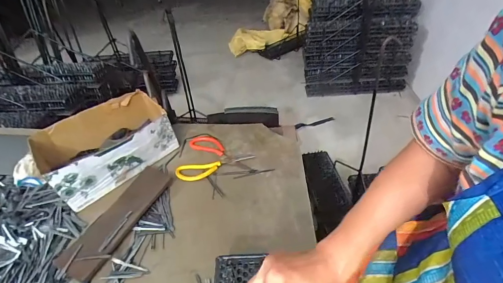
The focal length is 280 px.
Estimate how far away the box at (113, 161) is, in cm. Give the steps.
Edge pixels: (40, 177), (168, 118)
Actual span across the line of sight ≈ 35.1 cm
Span in pixels = √((168 − 40)² + (177 − 118)²) = 141 px
Distance from the camera = focal length × actual span / span in pixels = 280 × 35.1 / 141 = 69.7 cm
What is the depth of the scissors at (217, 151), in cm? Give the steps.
Edge pixels: (185, 181), (249, 154)
Actual span across the line of sight ≈ 17.6 cm
Span in pixels = √((249 − 185)² + (181 − 154)²) = 69 px
Distance from the camera = focal length × actual span / span in pixels = 280 × 17.6 / 69 = 71.4 cm
